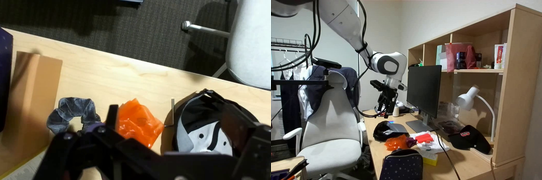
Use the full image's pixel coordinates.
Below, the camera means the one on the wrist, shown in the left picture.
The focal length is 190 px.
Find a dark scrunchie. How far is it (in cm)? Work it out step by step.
Location: (72, 115)
Endpoints: (48, 117), (95, 112)
Span in pixels = √((95 - 48)² + (117 - 112)²) = 47 px
Actual span ≈ 8.0 cm
Depth = focal length × actual span / span in pixels = 190 × 8.0 / 47 = 32.3 cm
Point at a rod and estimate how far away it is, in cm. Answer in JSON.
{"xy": [172, 111], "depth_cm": 39.2}
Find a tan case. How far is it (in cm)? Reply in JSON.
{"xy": [33, 98], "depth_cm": 28.8}
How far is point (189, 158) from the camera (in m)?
0.094
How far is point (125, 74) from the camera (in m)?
0.368
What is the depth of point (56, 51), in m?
0.341
